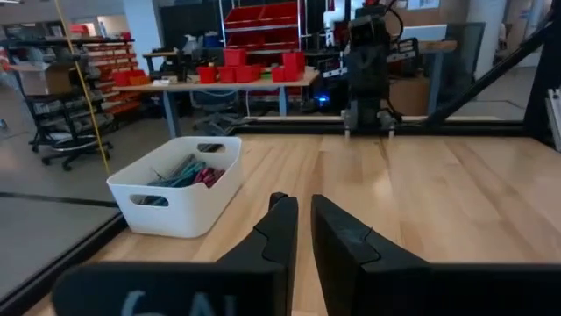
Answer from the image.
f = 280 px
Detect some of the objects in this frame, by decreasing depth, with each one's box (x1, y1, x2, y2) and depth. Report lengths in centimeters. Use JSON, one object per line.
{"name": "red plastic bin", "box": [227, 32, 265, 50], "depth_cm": 360.2}
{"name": "red plastic bin", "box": [224, 5, 264, 29], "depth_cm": 354.3}
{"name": "red plastic bin", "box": [261, 29, 299, 50], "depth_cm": 348.7}
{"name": "red plastic bin", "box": [259, 2, 298, 25], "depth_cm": 340.2}
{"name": "metal storage rack", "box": [218, 0, 308, 54], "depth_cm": 336.6}
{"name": "wooden workbench", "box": [113, 68, 319, 138], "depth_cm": 281.3}
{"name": "cardboard box", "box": [11, 62, 75, 96], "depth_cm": 276.9}
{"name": "red plastic bin", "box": [112, 71, 130, 86], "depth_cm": 258.5}
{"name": "red plastic bin", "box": [197, 67, 217, 84], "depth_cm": 232.0}
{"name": "red plastic bin", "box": [218, 67, 236, 83], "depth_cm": 225.1}
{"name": "red plastic bin", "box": [236, 66, 259, 83], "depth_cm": 222.1}
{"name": "red plastic bin", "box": [224, 49, 247, 67], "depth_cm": 220.6}
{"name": "cardboard box", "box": [390, 76, 430, 116], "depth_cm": 217.5}
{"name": "red plastic bin", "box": [272, 67, 285, 83], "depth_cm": 214.3}
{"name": "red plastic bin", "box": [283, 52, 305, 73], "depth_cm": 208.8}
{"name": "wooden workbench", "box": [92, 135, 561, 316], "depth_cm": 44.3}
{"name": "white plastic basket", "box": [107, 137, 242, 238], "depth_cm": 37.2}

